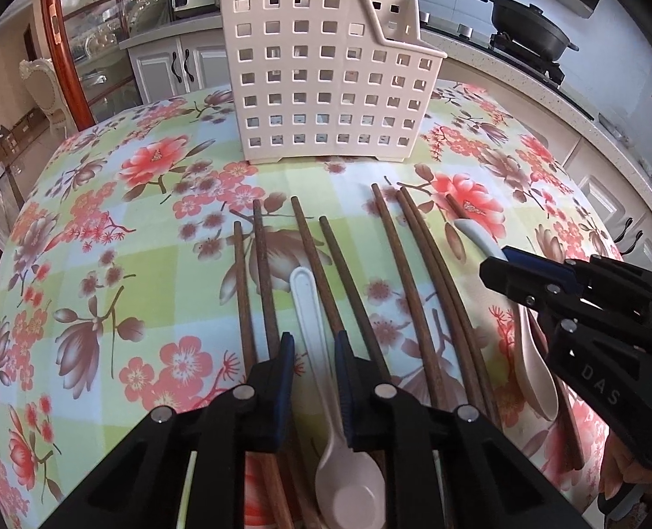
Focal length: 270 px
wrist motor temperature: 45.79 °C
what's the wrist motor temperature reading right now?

45.79 °c

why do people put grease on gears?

it cuts down friction and wear so the gears run smoothly and last longer.

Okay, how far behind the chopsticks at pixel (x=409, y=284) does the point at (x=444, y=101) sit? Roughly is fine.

0.17 m

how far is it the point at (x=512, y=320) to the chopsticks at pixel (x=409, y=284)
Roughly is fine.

0.08 m

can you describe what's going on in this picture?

a kitchen table with a floral cloth has brown chopsticks and white spoons laid out on it, with a pale plastic basket at the far side. black gripper arms reach in from the bottom and the right. behind the table there are white cabinets and a stove with a dark pot on it.

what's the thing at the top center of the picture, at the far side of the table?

a pale plastic basket with square holes

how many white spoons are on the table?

two

